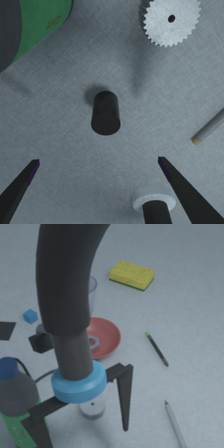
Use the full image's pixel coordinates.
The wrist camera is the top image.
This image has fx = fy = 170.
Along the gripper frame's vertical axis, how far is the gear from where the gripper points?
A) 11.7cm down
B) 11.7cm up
B) 11.7cm up

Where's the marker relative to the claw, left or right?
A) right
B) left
A) right

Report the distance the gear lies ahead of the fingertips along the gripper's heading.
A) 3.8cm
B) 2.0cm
A) 3.8cm

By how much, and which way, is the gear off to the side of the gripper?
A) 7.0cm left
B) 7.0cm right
B) 7.0cm right

